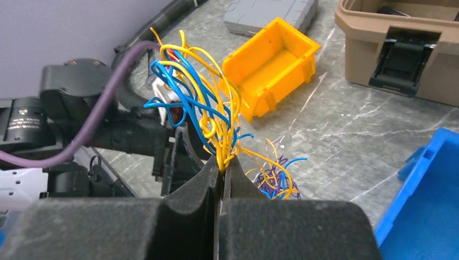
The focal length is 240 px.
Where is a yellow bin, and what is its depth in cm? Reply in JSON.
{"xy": [270, 66], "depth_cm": 51.7}
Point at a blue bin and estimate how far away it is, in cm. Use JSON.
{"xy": [416, 233], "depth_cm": 32.1}
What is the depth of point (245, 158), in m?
0.455
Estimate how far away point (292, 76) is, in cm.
42.4
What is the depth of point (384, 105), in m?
0.405
